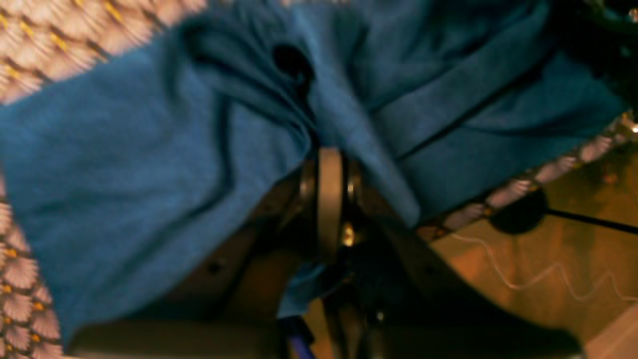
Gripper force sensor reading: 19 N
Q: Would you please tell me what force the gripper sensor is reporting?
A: The gripper force sensor is reporting 19 N.
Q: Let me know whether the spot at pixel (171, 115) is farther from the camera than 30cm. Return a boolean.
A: false
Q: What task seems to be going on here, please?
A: Handling or folding cloth
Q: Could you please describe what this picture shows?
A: A dark gripper reaches over a crumpled piece of blue fabric lying on a patterned surface, with a brown wooden-looking surface and a thin pale cable at the lower right.
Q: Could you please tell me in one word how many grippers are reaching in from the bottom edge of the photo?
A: One
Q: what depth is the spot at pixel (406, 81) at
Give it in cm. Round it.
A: 16cm
